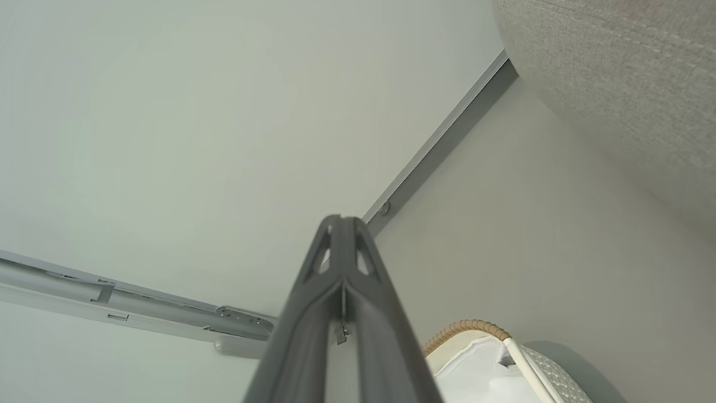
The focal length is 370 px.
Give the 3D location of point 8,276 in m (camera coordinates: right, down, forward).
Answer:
(-0.630, 0.136, 0.604)

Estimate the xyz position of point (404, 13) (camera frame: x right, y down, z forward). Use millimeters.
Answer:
(71, -288, 566)

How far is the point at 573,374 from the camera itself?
0.453 metres

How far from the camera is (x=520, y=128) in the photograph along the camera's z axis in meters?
0.648

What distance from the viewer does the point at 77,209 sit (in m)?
0.631

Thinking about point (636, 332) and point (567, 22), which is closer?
point (567, 22)

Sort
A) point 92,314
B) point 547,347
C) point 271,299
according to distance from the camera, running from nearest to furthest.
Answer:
1. point 547,347
2. point 92,314
3. point 271,299

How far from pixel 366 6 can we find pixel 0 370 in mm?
784

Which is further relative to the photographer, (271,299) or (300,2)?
(271,299)

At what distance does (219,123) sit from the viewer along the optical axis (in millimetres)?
603

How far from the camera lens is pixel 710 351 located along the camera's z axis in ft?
1.204

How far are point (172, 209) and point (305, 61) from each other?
0.378 meters

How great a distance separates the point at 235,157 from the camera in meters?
0.648

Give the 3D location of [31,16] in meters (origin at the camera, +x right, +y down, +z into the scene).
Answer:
(-0.433, -0.246, 0.439)

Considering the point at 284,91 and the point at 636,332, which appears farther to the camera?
the point at 284,91

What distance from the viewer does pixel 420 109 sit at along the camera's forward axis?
671 mm

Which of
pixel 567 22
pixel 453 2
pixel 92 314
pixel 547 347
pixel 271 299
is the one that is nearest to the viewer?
pixel 567 22

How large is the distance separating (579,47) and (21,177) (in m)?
0.775

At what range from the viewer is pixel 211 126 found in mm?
603

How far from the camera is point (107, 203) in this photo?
2.101 ft

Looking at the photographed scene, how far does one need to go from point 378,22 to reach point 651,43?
0.440m

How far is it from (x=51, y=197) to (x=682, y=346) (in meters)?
0.907

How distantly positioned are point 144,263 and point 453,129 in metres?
0.710
